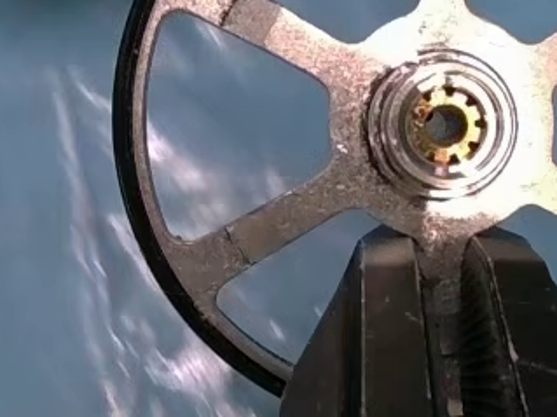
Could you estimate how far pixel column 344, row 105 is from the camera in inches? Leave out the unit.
3.7

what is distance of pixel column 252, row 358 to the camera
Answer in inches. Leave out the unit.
3.9

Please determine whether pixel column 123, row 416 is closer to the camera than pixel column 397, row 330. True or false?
false

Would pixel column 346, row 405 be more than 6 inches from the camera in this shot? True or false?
false

